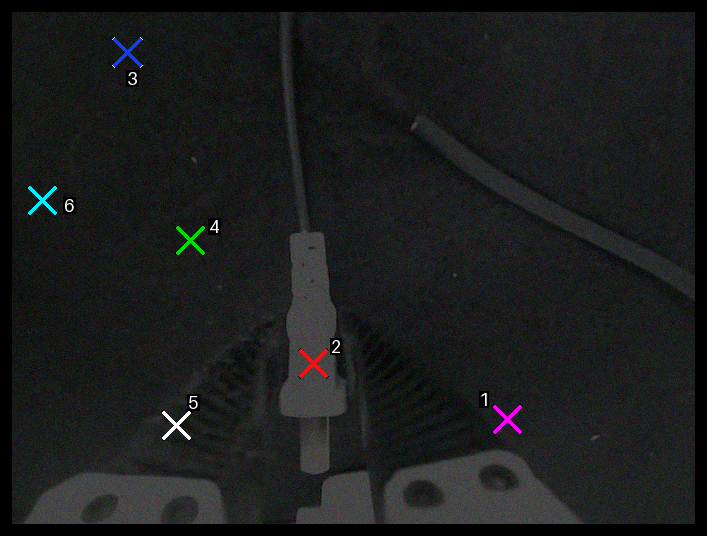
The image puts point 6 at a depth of 0.120 metres.
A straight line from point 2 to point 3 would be 0.083 metres long.
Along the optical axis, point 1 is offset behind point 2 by 0.026 metres.
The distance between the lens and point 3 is 0.108 metres.
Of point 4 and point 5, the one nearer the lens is point 5.
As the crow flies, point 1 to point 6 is 0.139 metres.
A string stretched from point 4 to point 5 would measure 0.052 metres.
